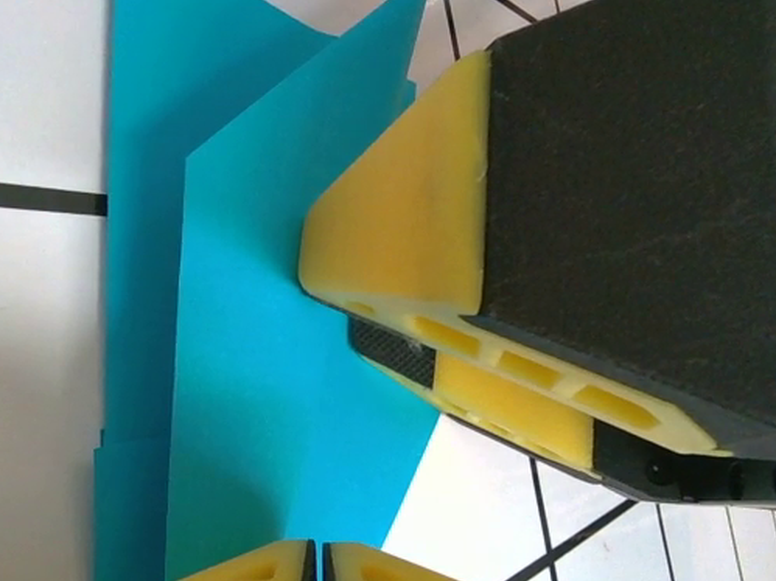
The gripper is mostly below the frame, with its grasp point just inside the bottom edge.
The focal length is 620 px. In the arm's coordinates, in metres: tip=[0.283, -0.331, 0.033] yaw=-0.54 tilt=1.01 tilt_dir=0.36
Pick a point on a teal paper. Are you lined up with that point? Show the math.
Teal paper: pixel (299, 443)
Spot straight below the gripper: (223, 559)
Offset right in the picture ≈ 0.015 m
Offset up in the picture ≈ 0.022 m
Picture right, in the arm's axes = (cos(yaw), sin(yaw)) = (cos(-0.54), sin(-0.54)) = (0.858, -0.514)
Picture up, in the arm's axes = (-sin(yaw), cos(yaw)) = (0.514, 0.858)
Move = offset right × picture right + offset up × picture up = 0.015 × (0.858, -0.514) + 0.022 × (0.514, 0.858) = (0.024, 0.011) m
New position = tip + move = (0.283, -0.331) + (0.024, 0.011) = (0.307, -0.320) m
Distance to move = √(0.024² + 0.011²) = 0.026 m
Lined up (within 0.02 m)? 0.026 ≥ 0.02, so no
